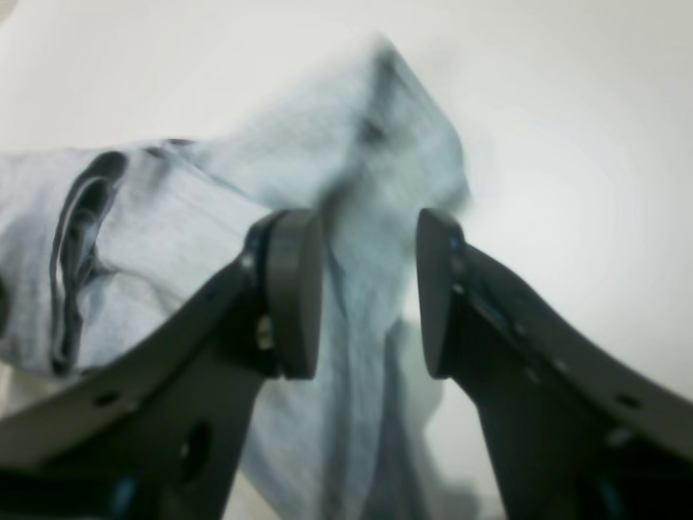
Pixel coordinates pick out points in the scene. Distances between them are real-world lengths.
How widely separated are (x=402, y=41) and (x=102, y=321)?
269 millimetres

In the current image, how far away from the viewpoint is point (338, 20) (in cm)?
25.2

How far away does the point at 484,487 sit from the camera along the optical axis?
16.3cm

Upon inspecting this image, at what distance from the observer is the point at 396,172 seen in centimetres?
20.4

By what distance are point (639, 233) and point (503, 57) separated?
0.365ft

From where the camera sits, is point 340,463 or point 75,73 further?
point 75,73

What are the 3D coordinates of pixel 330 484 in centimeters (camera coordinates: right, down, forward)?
(-0.7, 10.2, 18.2)

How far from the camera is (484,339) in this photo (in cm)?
7.5

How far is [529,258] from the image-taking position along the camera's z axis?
0.17 meters

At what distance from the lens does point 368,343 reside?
0.624 ft

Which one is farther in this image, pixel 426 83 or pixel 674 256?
pixel 426 83

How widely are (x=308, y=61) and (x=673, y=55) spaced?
19.7cm

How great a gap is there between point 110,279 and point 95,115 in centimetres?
15.2

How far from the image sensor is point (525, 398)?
0.205 ft

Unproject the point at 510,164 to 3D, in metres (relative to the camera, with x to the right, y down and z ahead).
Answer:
(0.079, -0.046, 0.182)

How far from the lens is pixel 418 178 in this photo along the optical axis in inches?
7.82

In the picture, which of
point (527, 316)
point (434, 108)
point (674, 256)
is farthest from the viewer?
point (434, 108)

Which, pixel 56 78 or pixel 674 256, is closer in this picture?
pixel 674 256

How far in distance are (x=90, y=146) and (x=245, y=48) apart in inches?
6.36

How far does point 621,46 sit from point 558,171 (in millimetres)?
67

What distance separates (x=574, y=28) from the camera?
182mm

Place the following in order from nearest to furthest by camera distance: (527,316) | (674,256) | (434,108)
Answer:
(527,316), (674,256), (434,108)

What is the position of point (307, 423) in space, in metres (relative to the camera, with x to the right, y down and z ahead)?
(-0.017, 0.076, 0.186)
